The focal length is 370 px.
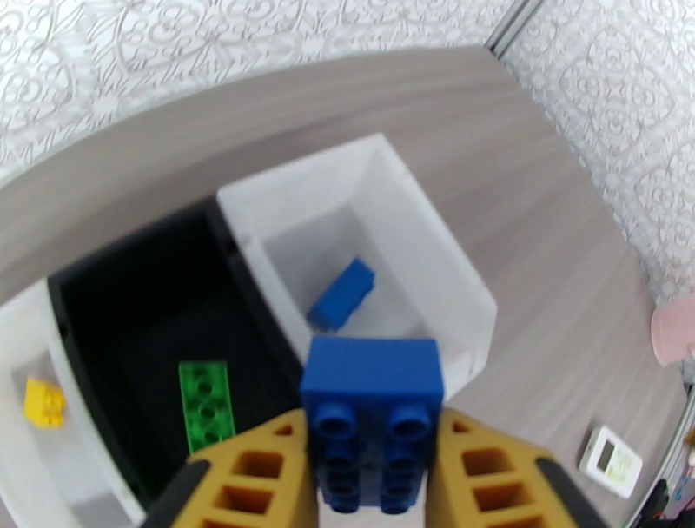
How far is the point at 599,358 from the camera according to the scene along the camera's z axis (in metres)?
0.331

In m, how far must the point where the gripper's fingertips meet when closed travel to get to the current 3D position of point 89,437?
0.152

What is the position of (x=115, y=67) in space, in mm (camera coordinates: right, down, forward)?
(-230, -172, 238)

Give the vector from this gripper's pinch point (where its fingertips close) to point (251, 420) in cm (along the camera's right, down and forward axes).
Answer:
(-7.8, 6.5, 12.8)

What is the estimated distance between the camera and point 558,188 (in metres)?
0.409

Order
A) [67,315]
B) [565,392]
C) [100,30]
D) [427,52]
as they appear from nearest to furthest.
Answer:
[67,315] < [100,30] < [565,392] < [427,52]

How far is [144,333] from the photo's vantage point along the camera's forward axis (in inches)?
8.50

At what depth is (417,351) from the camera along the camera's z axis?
83mm

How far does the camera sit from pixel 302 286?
10.49 inches

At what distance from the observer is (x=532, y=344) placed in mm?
310

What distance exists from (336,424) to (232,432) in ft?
0.517

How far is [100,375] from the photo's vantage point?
15.0 cm

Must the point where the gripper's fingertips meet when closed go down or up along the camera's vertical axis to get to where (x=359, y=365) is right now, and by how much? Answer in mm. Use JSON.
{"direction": "up", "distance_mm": 23}

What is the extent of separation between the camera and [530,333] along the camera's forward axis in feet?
1.031

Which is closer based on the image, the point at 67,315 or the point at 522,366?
the point at 67,315

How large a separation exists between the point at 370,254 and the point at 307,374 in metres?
0.217

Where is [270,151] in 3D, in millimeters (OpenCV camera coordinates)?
(-81, -89, 306)

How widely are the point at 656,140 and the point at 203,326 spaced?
61.2 centimetres

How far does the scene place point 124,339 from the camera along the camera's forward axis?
0.208 m

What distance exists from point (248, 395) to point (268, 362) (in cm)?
2.8

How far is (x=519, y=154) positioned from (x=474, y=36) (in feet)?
0.841

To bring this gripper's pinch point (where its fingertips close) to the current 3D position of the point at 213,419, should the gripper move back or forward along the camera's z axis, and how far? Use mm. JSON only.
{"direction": "forward", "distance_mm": 103}

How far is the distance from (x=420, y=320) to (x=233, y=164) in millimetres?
201

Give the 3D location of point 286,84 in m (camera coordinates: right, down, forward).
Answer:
(-0.079, -0.173, 0.342)

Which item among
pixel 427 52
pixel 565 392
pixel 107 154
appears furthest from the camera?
pixel 427 52

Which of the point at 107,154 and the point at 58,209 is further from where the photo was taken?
the point at 107,154

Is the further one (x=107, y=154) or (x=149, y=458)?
(x=107, y=154)
